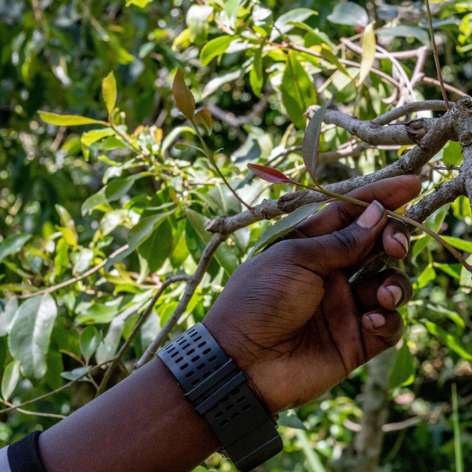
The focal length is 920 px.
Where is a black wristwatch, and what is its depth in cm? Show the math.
Pixel: (222, 397)
Opposite edges: (179, 335), (266, 459)
Apparent size = √((266 − 179)² + (459 − 335)²) = 151 px
Actual size ≈ 7.0 cm
Depth = focal length × actual size ÷ apparent size = 920 × 7.0 ÷ 151 = 42.6 cm
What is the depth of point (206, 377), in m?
0.42
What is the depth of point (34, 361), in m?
0.53
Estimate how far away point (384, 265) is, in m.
0.44
